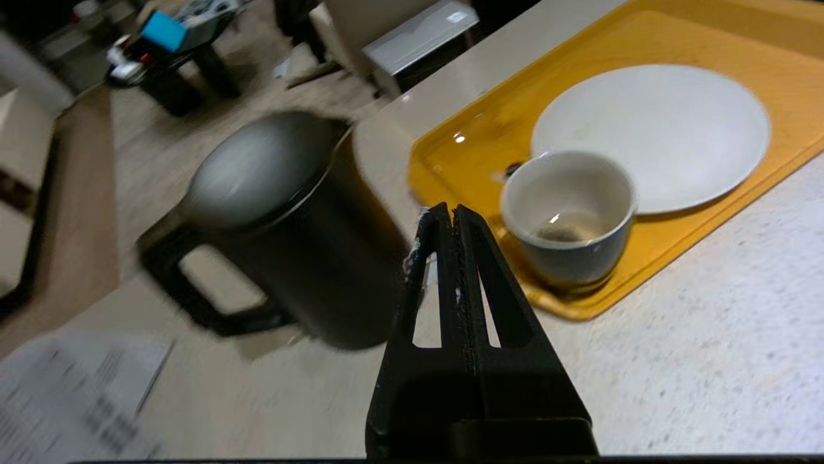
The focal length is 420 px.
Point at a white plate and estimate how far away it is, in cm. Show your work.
Pixel: (665, 116)
Opposite edges: (573, 86), (745, 178)
Apparent size = √((745 − 573)² + (178 − 86)²) = 195 px
Physical size ≈ 20.2 cm
Distance from the camera = focal length × physical size ÷ apparent size = 420 × 20.2 ÷ 195 = 43.5 cm
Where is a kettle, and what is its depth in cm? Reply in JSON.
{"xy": [279, 205], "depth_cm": 27.0}
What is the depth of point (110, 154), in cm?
268.9
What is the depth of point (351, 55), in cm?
191.8
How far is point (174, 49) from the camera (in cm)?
223.5
